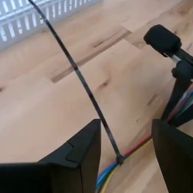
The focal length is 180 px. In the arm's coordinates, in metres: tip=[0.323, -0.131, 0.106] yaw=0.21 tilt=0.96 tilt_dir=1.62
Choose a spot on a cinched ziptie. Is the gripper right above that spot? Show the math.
Cinched ziptie: pixel (82, 80)
Going straight down, the gripper lands at: (99, 167)
Error right in the image ≈ -0.032 m
Error up in the image ≈ 0.124 m
Image right, in the arm's axes = (cos(yaw), sin(yaw)) = (cos(0.21), sin(0.21)) = (0.978, 0.208)
Image up, in the arm's axes = (-sin(yaw), cos(yaw)) = (-0.208, 0.978)
Move = error right × image right + error up × image up = -0.032 × (0.978, 0.208) + 0.124 × (-0.208, 0.978) = (-0.057, 0.115) m
Goal = tip + move = (0.323, -0.131) + (-0.057, 0.115) = (0.266, -0.016) m
Distance to move = √((-0.057)² + 0.115²) = 0.128 m
Lined up (within 0.02 m)? 0.128 ≥ 0.02, so no
